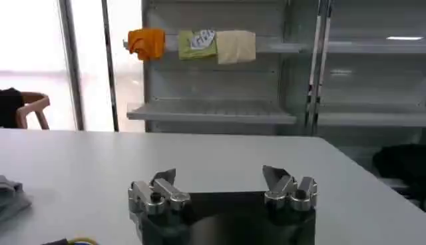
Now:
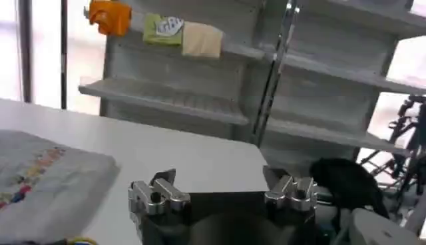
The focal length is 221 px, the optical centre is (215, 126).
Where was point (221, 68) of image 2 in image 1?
[256, 71]
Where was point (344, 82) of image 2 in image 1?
[394, 59]
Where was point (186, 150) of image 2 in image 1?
[252, 152]
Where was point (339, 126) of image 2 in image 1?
[399, 109]
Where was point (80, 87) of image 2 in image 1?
[127, 113]
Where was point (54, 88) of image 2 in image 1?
[103, 121]
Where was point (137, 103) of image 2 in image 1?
[182, 119]
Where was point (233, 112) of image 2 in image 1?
[278, 112]
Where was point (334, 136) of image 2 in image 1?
[397, 119]
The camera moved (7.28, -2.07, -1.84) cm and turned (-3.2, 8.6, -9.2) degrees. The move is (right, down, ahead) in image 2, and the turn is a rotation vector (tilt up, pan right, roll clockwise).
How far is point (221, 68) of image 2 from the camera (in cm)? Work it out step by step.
In image 1: (256, 71)
Lens distortion: small
With the camera's turn undone = (256, 71) rotated by (3.2, -8.6, 9.2) degrees = (232, 64)
Shift in x = 232 - 221 = 11 px
Pixels from centre = 232 - 215 = 17 px
Depth = (focal length * move right - pixels from centre * move ahead) / shift = (221 * 7.28 - 17 * (-1.84)) / 11 = (1608.88 - (-31.28)) / 11 = 1640.16 / 11 = 149.1 cm
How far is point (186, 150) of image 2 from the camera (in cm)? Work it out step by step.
In image 1: (252, 152)
Lens distortion: small
With the camera's turn undone = (252, 152) rotated by (3.2, -8.6, 9.2) degrees = (215, 142)
Shift in x = 215 - 186 = 29 px
Pixels from centre = 215 - 215 = 0 px
Depth = (focal length * move right - pixels from centre * move ahead) / shift = (221 * 7.28 - 0 * (-1.84)) / 29 = (1608.88 - 0) / 29 = 1608.88 / 29 = 55.5 cm
